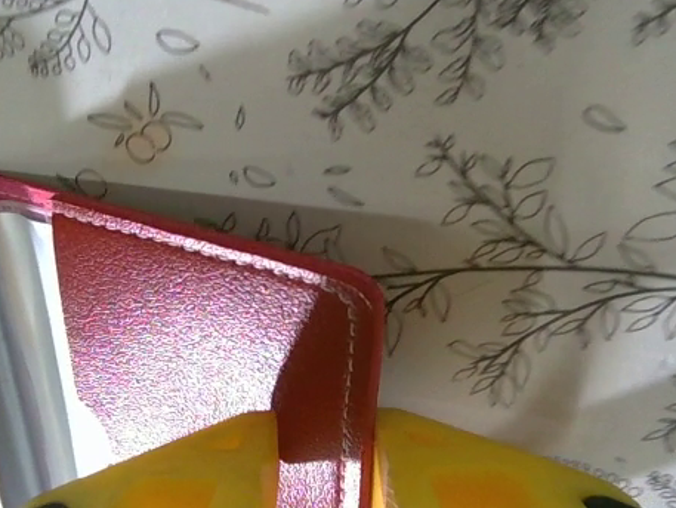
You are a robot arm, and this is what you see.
The picture puts the spot at pixel x=642, y=488 at a depth of 4.1 inches.
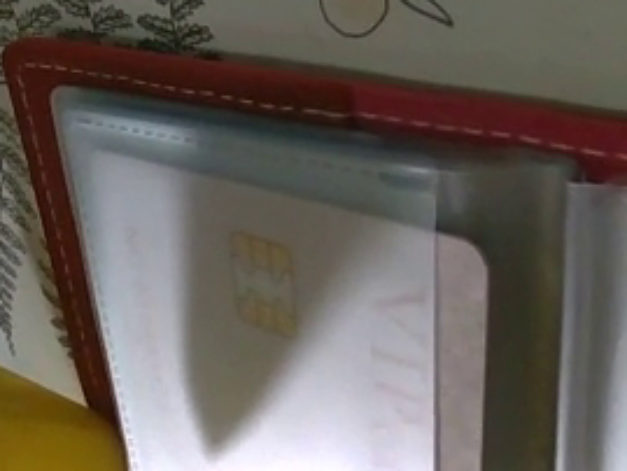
The picture puts the spot at pixel x=485, y=355 at a depth of 3.2 inches.
